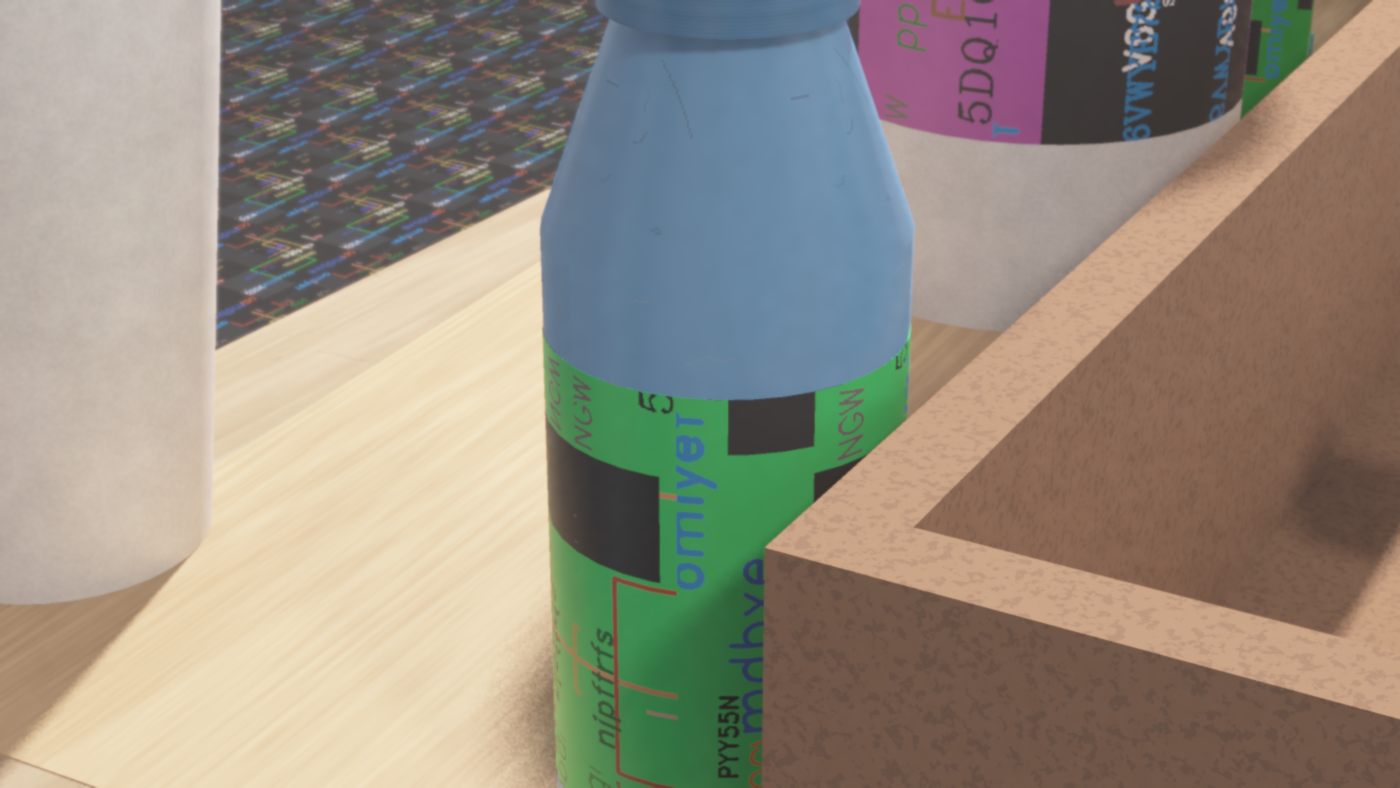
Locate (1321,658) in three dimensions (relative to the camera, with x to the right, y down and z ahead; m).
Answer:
(0.058, 0.024, 0.215)

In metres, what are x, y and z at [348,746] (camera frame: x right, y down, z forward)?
(-0.051, 0.051, 0.335)

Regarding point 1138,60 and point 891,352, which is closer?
point 891,352

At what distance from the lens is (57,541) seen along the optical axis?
367 mm

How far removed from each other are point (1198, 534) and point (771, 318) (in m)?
0.111

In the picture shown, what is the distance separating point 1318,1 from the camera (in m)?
0.691

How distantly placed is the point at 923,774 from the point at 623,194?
0.072m

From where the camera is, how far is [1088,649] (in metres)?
0.220

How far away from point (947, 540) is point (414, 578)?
161 mm

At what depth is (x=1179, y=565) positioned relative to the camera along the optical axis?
33.6 centimetres

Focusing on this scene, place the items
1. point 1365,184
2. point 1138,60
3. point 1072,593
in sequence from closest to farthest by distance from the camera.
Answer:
point 1072,593
point 1365,184
point 1138,60

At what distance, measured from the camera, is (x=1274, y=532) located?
386 millimetres

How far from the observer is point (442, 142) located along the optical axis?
111.51 inches

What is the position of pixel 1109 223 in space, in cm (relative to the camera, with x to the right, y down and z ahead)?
(8.1, -3.4, 46.1)

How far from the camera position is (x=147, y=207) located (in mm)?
350

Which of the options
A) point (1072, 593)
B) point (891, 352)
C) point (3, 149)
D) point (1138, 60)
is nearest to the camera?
point (1072, 593)

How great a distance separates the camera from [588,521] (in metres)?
0.275

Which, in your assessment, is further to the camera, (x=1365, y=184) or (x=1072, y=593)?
(x=1365, y=184)

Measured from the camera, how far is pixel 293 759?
33.2 centimetres

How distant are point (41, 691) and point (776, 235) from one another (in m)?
0.155

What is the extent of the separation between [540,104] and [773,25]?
274.4 centimetres

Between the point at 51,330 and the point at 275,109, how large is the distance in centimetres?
266.1
